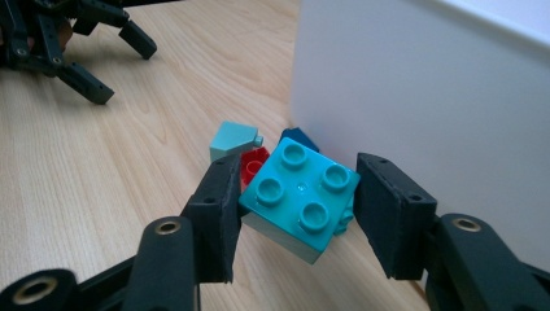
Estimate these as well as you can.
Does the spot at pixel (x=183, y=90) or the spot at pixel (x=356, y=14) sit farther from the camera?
the spot at pixel (x=183, y=90)
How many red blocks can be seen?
There is one red block.
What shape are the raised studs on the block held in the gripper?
Round, like short cylinders
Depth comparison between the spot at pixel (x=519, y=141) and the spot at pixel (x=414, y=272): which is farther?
the spot at pixel (x=519, y=141)
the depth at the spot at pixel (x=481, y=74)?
approximately 10.0 cm
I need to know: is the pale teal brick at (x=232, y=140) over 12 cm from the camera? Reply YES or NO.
YES
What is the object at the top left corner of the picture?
A black robotic hand or gripper
